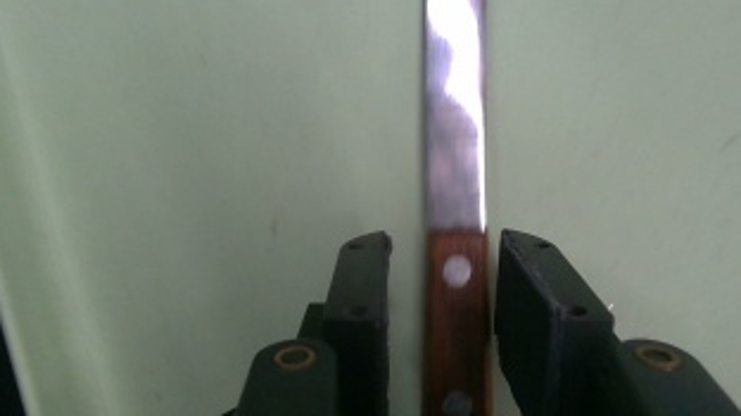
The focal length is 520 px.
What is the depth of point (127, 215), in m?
0.130
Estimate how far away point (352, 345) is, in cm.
7.3
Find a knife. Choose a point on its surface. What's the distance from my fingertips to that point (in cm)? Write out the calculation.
Where the fingertips would meet: at (436, 274), depth ≈ 11.2 cm
Knife: at (454, 139), depth ≈ 12.3 cm
Ahead = object depth - fingertip depth = 12.3 - 11.2 = 1.1 cm
Right of the fingertips ≈ 0.5 cm
Down from the fingertips ≈ -3.2 cm
Total distance = √(ahead² + right² + down²) = √(1.1² + 0.5² + (-3.2)²) = 3.4 cm
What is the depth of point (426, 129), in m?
0.125
